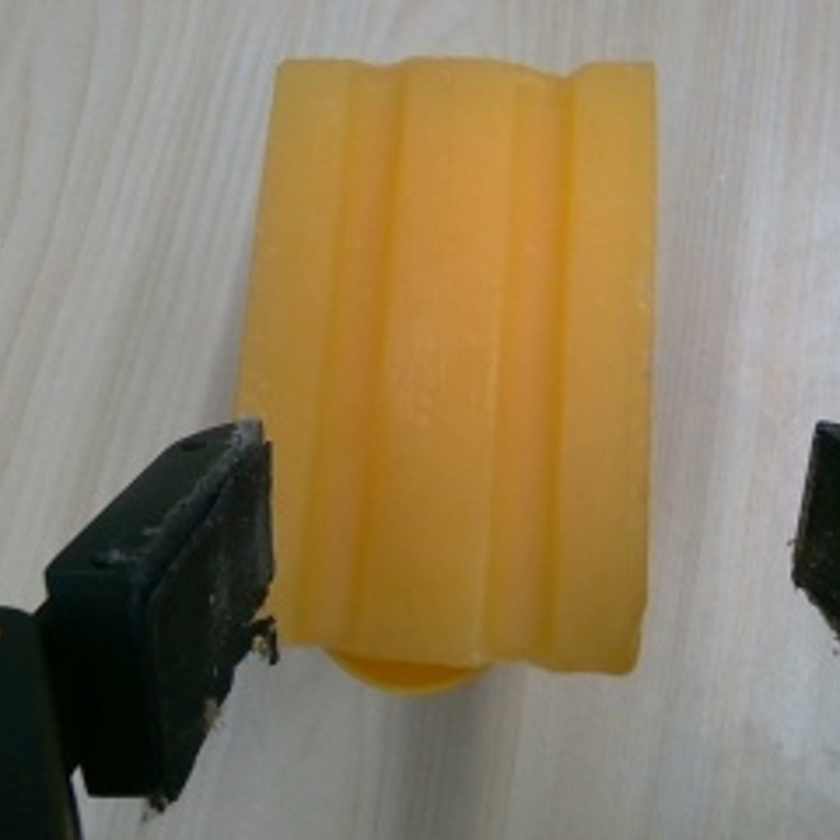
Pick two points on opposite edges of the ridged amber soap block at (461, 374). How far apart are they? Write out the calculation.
Physical span: about 7.0 cm
Endpoints: (243, 370), (649, 379)
Apparent span = sqrt((649 - 243)^2 + (379 - 370)^2) = 406 px
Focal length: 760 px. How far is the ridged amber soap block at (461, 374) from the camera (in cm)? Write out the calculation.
Depth = focal length * physical span / apparent span = 760 * 7.0 / 406 = 13.1 cm
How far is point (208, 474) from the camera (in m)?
0.08
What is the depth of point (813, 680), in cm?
19.5
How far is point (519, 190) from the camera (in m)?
0.13
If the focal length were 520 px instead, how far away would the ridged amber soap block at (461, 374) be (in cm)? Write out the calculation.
Depth = focal length * physical span / apparent span = 520 * 7.0 / 406 = 9.0 cm
